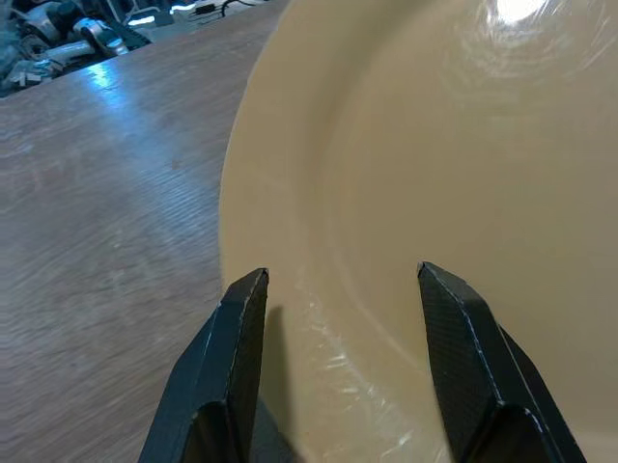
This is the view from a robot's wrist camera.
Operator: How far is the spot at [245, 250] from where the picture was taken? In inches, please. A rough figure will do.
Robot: Maybe 5 inches.
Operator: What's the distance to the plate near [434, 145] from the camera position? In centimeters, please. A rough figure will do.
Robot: The plate near [434, 145] sits about 13 centimeters away.
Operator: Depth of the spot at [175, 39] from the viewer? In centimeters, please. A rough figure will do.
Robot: 39 centimeters or so.
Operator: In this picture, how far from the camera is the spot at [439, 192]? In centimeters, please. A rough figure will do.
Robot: Looks like 12 centimeters.
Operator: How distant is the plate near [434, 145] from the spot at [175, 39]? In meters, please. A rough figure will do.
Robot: I get 0.36 meters.
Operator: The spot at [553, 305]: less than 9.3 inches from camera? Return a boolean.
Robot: True
